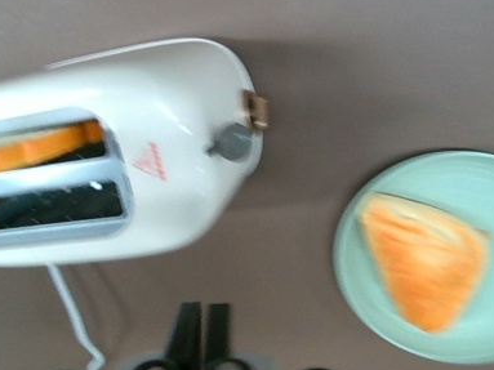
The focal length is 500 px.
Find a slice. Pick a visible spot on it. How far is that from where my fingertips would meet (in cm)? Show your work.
Where the fingertips would meet: pixel (208, 318), depth ≈ 15.5 cm
Slice: pixel (430, 255), depth ≈ 39.9 cm
Ahead = object depth − fingertip depth = 39.9 − 15.5 = 24.4 cm
Right of the fingertips ≈ 16.4 cm
Down from the fingertips ≈ 3.4 cm
Straight-line distance = √(ahead² + right² + down²) = √(24.4² + 16.4² + 3.4²) = 29.6 cm
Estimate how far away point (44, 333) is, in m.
0.58
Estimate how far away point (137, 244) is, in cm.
32.4
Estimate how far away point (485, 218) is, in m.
0.42
